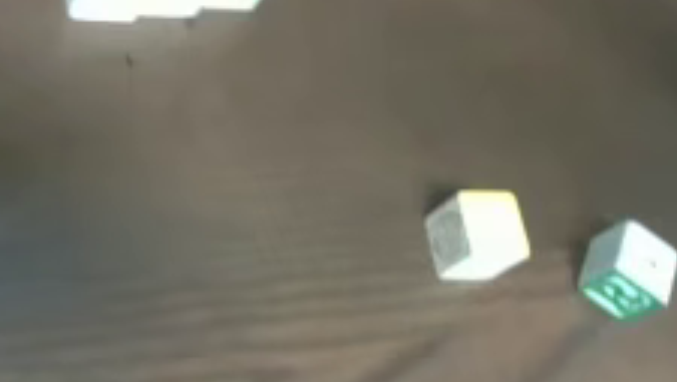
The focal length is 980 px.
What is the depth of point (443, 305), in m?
0.425
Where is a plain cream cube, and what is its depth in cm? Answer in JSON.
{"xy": [476, 233], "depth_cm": 41.1}
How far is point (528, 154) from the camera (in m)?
0.486
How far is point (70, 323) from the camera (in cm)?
35.8
